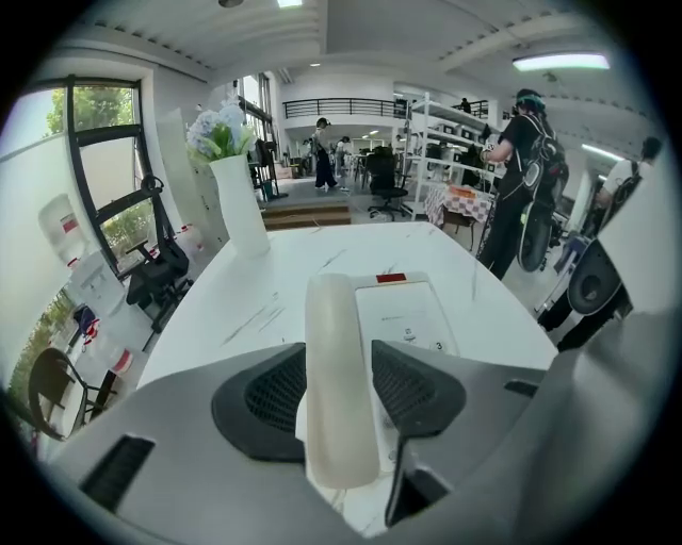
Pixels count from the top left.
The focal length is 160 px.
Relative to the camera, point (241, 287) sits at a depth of twenty-nine centimetres.
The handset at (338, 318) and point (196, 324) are twenty-six centimetres apart.
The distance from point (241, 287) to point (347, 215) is two hundred forty-three centimetres.
